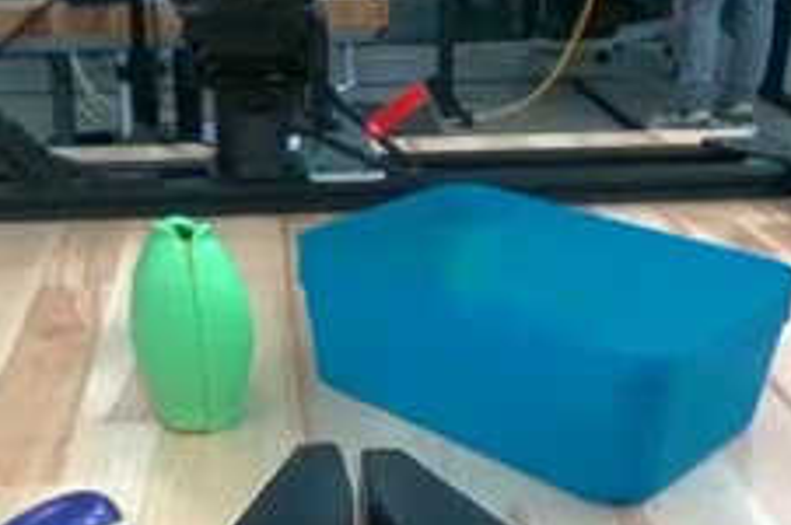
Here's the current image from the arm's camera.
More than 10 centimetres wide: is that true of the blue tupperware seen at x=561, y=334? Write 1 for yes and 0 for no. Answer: 1
